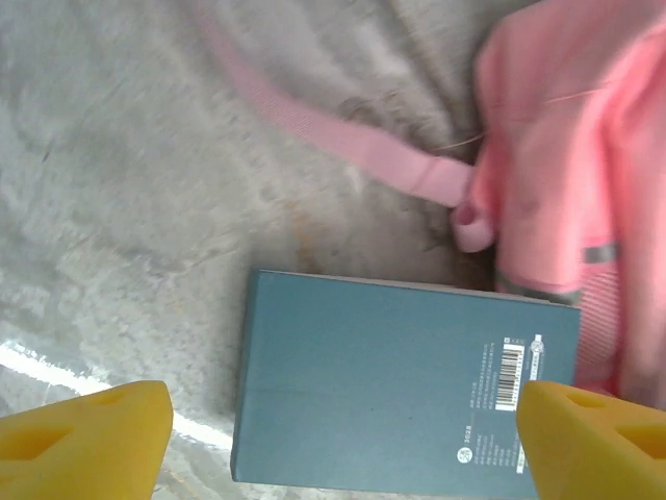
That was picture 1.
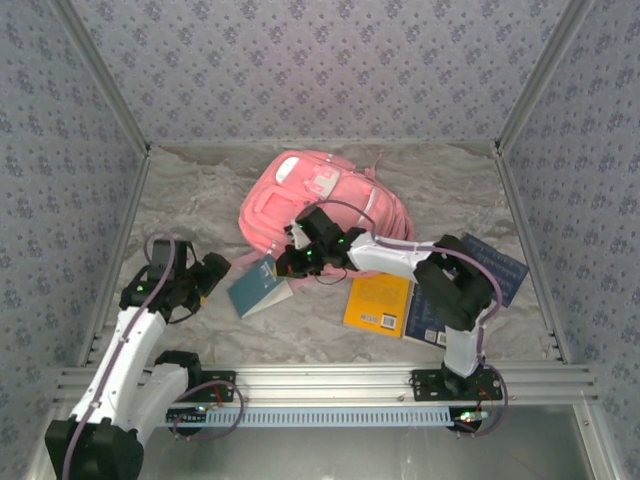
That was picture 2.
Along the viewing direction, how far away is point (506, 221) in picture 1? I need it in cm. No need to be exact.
Around 21 centimeters.
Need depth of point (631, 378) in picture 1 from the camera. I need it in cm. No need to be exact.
Around 22 centimeters.
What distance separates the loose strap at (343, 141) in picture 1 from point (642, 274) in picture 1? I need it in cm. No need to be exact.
Around 16 centimeters.
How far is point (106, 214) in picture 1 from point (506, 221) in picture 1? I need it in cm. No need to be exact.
Around 18 centimeters.
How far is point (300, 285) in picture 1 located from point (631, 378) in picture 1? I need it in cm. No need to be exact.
Around 19 centimeters.
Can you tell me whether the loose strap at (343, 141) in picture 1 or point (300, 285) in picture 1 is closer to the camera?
Point (300, 285) in picture 1.
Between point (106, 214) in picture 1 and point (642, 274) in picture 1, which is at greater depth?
Point (642, 274) in picture 1.
